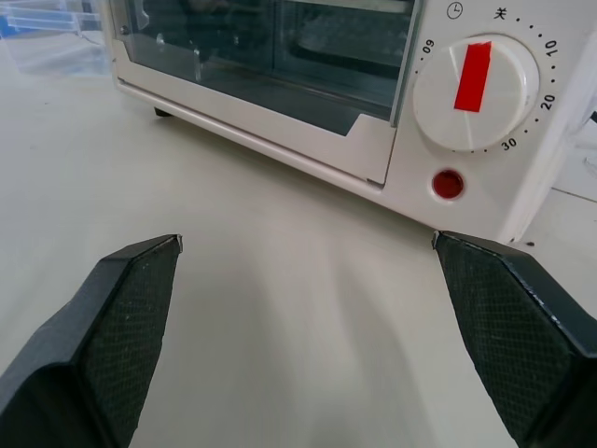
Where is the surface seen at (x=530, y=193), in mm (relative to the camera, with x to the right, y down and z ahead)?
(99, -13, 152)

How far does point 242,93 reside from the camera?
241 mm

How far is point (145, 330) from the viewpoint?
77 millimetres

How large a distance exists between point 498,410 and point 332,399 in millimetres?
68

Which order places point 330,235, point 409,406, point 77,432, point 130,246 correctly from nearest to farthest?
point 77,432 → point 130,246 → point 409,406 → point 330,235

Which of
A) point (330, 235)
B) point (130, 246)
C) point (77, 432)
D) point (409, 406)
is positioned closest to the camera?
point (77, 432)

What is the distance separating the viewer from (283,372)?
0.451 ft

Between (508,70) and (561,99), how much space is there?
0.021 m

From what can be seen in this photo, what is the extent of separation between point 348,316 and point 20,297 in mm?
147

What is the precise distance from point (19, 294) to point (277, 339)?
0.120 m

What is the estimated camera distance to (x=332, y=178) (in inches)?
8.08

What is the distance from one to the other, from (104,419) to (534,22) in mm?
177

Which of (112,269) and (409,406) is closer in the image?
(112,269)

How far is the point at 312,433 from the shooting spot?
0.120m

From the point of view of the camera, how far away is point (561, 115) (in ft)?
0.444

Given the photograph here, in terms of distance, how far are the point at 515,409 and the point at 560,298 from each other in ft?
0.073

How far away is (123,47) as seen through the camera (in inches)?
11.86

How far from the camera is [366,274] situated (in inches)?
7.37

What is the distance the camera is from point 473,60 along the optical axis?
0.458 ft

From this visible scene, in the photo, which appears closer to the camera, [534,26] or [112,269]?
[112,269]

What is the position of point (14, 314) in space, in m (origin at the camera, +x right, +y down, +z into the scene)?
(-0.119, 0.039, 0.155)

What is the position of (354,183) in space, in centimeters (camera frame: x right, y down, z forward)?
(3.3, -2.2, 19.8)

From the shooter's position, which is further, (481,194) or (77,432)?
(481,194)
